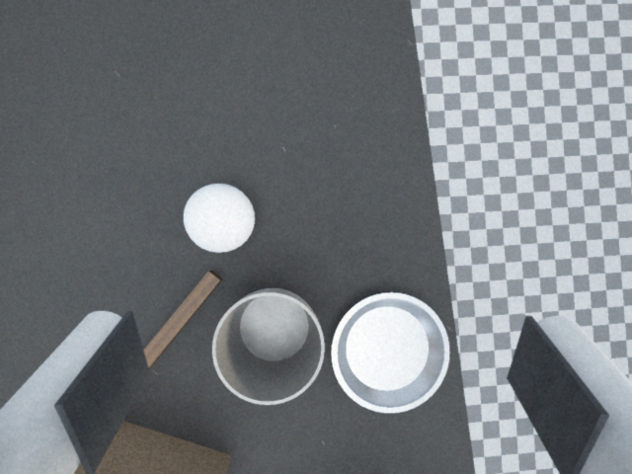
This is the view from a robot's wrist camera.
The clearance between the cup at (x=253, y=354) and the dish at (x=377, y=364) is 1.2 cm.
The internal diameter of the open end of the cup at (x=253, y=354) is 5.6 cm.
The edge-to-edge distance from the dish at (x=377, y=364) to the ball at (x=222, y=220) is 7.9 cm.
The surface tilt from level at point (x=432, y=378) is 53 degrees.
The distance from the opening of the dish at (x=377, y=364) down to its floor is 0.9 cm.
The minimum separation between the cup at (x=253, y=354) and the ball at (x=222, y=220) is 2.9 cm.
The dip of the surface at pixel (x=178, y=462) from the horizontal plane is 90 degrees.
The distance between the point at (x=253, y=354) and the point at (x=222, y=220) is 9.5 cm.
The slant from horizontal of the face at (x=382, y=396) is 47 degrees.
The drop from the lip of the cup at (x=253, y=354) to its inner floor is 5.0 cm.
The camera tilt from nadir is 3 degrees.
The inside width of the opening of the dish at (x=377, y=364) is 7.1 cm.
